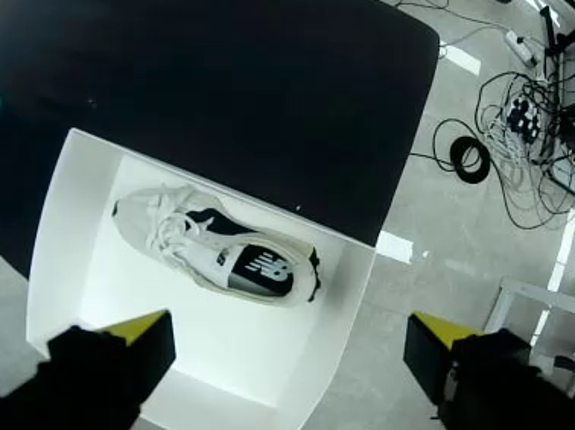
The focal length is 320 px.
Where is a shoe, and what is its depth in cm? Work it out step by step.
Pixel: (180, 227)
Edge pixels: (198, 283), (231, 218)
Apparent span = sqrt((231 - 198)^2 + (283 - 218)^2) = 73 px
Actual span: about 8.9 cm
Depth = focal length * actual span / apparent span = 320 * 8.9 / 73 = 39.0 cm
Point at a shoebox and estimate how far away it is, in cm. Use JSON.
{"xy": [251, 373], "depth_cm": 44.2}
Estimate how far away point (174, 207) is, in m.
0.377
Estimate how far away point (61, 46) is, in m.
0.469
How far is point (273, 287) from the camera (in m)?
0.403
